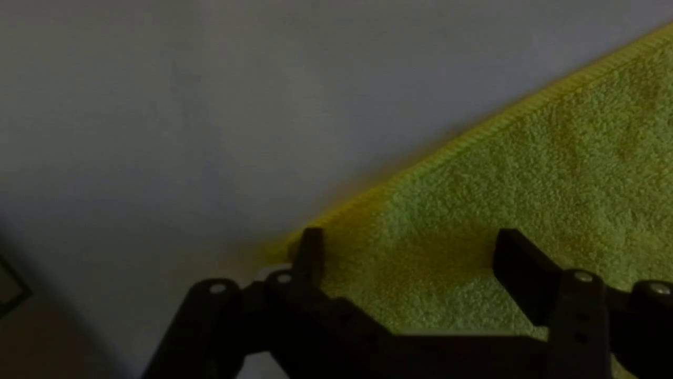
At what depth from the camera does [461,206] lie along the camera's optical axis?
160mm

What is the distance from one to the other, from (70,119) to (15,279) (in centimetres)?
7.0

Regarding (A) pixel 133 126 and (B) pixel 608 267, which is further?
(B) pixel 608 267

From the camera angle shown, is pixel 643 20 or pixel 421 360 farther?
pixel 643 20

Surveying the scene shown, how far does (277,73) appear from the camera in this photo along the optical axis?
5.60 inches

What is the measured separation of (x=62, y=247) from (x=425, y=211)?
145 millimetres

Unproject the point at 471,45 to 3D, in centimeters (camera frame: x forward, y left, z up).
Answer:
(14.5, -5.0, 5.5)

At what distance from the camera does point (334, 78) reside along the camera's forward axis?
145 millimetres

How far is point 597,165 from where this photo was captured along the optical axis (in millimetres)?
163

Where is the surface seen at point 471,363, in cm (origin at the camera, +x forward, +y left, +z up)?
(8.6, -3.0, -3.8)

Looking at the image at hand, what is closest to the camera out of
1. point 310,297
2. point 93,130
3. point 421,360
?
point 421,360

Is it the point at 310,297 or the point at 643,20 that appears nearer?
the point at 310,297

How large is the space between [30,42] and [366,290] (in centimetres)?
15.3

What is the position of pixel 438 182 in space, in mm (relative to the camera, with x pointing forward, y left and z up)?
(158, -41, 4)

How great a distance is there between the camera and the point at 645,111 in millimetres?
158

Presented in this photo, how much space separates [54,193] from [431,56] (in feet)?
0.498

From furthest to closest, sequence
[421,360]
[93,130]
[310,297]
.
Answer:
[93,130]
[310,297]
[421,360]

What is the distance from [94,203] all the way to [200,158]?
0.044 m

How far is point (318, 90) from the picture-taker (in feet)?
0.477

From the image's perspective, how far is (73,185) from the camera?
146 millimetres

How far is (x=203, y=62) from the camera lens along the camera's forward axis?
139 mm

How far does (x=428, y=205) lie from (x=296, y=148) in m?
0.059

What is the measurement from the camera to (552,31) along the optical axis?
14.6 centimetres
